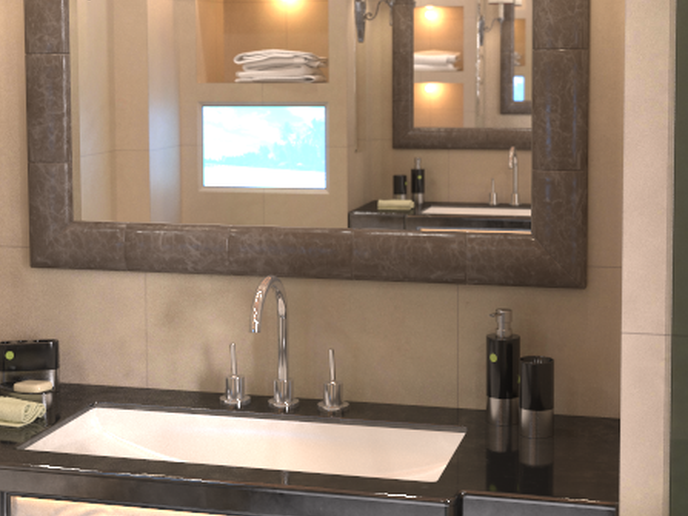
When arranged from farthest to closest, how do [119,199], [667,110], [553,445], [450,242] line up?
[119,199]
[450,242]
[553,445]
[667,110]

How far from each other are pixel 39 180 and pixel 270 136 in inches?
19.6

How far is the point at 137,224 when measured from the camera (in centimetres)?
274

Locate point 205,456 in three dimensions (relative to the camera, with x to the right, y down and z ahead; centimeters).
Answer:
(-27, 38, 264)

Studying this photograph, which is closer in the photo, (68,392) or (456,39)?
(456,39)

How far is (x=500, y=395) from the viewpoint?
252 centimetres

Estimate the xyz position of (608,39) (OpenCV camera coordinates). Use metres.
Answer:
(0.48, -0.40, 2.48)

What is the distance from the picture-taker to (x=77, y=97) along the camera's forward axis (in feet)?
8.97

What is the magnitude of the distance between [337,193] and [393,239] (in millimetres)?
141

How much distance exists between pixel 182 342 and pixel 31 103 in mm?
574

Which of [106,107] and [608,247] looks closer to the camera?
[608,247]

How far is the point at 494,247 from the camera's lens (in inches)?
100

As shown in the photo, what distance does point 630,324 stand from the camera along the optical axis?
1811 millimetres

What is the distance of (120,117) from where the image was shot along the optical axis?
272cm

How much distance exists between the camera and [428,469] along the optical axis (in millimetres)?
2536

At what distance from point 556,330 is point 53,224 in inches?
40.4

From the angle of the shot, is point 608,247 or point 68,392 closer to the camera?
point 608,247

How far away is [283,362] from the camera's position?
264 centimetres

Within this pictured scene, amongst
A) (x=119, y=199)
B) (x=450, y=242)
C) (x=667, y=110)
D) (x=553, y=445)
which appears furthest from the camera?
(x=119, y=199)

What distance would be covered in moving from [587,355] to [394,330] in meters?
0.37

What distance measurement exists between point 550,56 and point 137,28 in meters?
0.82

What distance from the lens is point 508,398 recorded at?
8.27ft

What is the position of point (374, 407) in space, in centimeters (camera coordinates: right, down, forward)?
(6, 29, 265)
